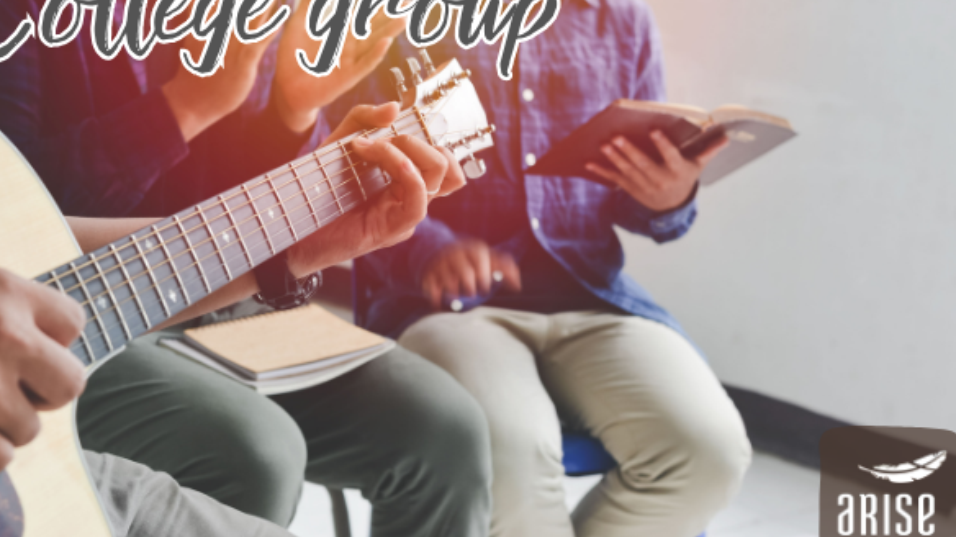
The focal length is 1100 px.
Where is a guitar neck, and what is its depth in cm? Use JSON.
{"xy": [216, 241], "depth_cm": 86.0}
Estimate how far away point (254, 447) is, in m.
0.964
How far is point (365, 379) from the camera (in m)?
1.074
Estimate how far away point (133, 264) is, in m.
0.809
